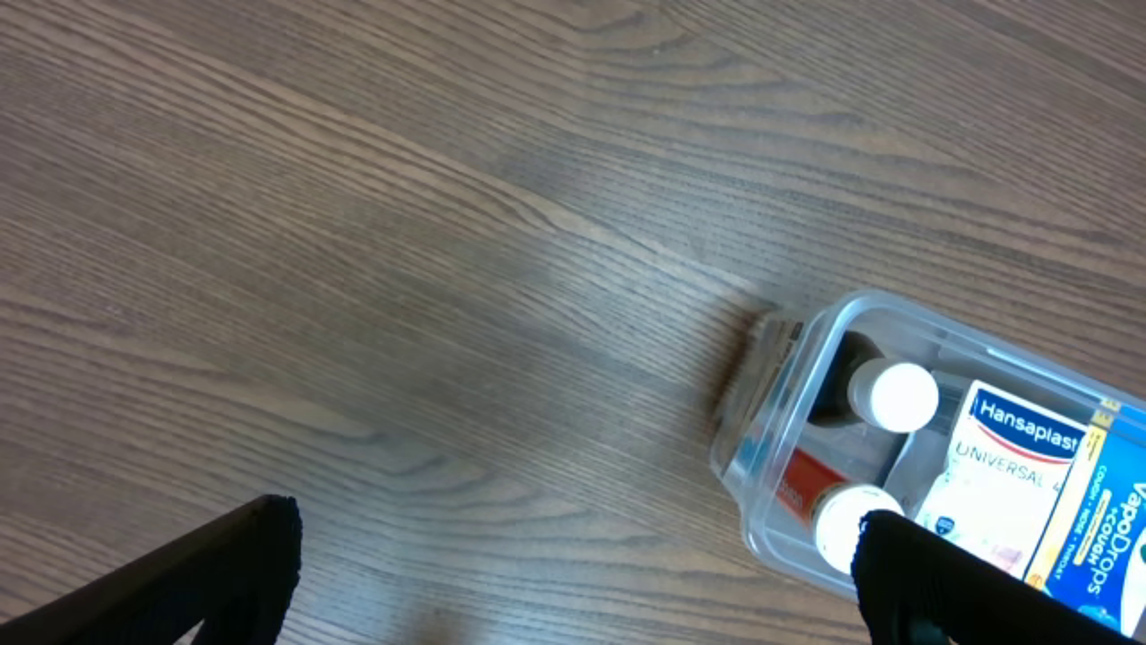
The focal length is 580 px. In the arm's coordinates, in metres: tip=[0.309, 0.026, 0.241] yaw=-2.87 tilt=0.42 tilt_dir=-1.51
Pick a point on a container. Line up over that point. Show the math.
Container: pixel (889, 459)
Where the gripper would land: (535, 360)
Gap right in the picture: about 0.223 m
Gap up in the picture: about -0.063 m
Picture right, in the arm's axes = (cos(yaw), sin(yaw)) = (cos(-2.87), sin(-2.87)) = (-0.963, -0.268)
Picture up, in the arm's axes = (-sin(yaw), cos(yaw)) = (0.268, -0.963)
Move = gap right * picture right + gap up * picture up = 0.223 * (-0.963, -0.268) + (-0.063) * (0.268, -0.963) = (-0.232, 0.001) m
New position = tip + move = (0.309, 0.026) + (-0.232, 0.001) = (0.077, 0.027) m
Distance to move = sqrt((-0.232)^2 + 0.001^2) = 0.232 m
Lined up before the move (within 0.02 m)? 0.232 >= 0.02, so no
